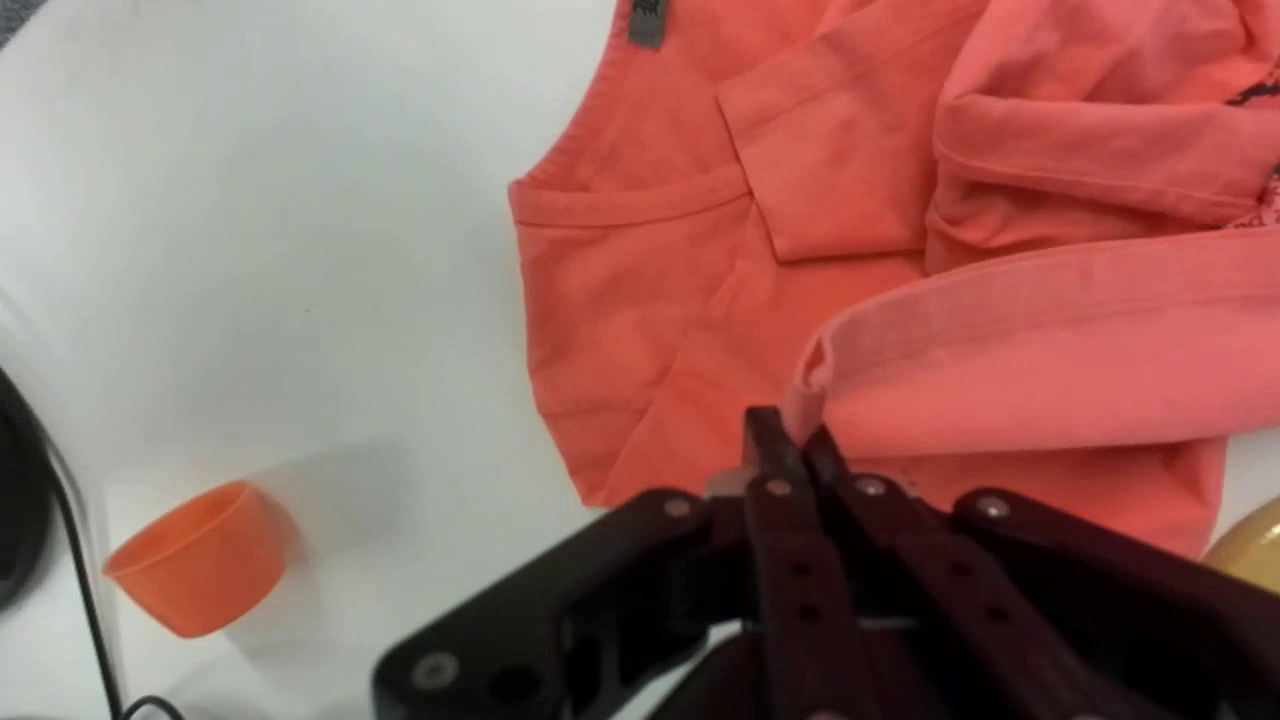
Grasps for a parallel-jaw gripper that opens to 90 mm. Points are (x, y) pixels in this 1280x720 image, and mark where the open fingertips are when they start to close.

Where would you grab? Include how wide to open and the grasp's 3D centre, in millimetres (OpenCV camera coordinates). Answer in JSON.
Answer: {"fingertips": [[162, 503], [262, 628]], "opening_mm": 66, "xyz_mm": [-180, 86, 307]}

